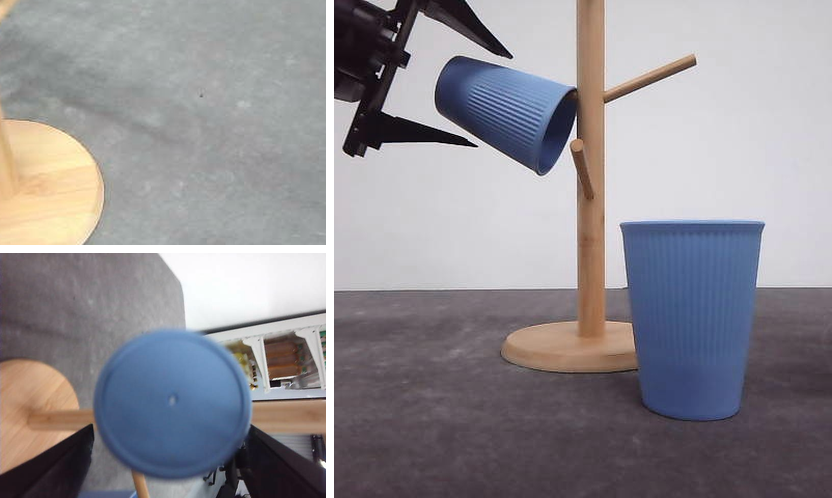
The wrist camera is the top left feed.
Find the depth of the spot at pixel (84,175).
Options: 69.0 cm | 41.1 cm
41.1 cm
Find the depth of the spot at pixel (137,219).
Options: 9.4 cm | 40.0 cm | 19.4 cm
40.0 cm
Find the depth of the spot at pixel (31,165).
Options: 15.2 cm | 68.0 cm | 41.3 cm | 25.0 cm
41.3 cm
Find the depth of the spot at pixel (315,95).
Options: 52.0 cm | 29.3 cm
52.0 cm
